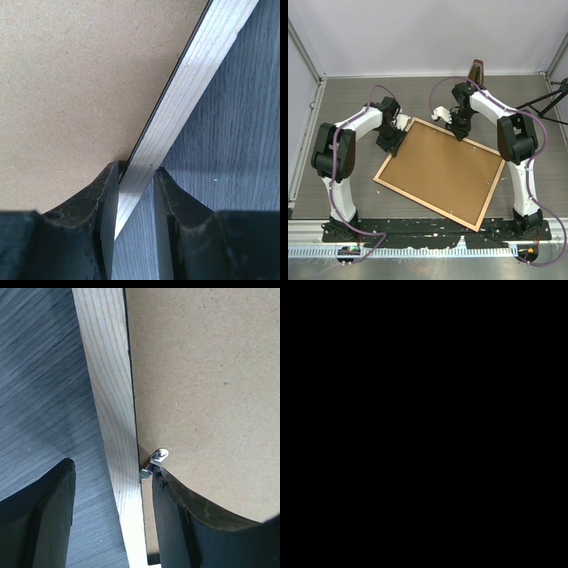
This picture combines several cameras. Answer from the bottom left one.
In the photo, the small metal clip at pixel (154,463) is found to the right of the gripper.
